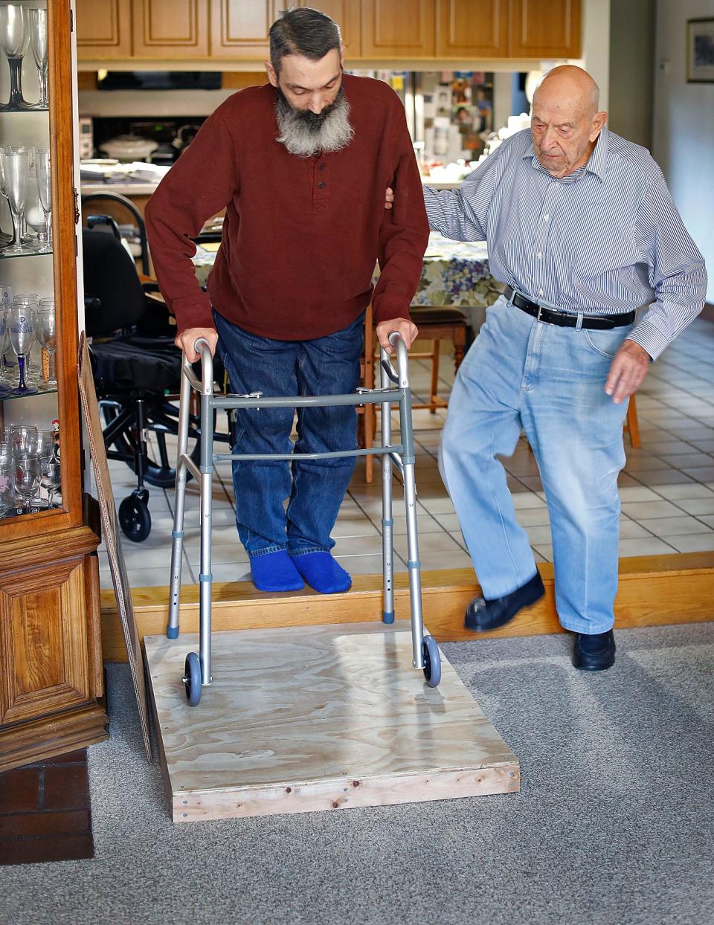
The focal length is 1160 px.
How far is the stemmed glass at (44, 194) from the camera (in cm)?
252.7
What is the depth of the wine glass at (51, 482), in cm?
268.4
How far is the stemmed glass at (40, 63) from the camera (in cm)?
244.5
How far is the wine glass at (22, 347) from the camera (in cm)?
260.0
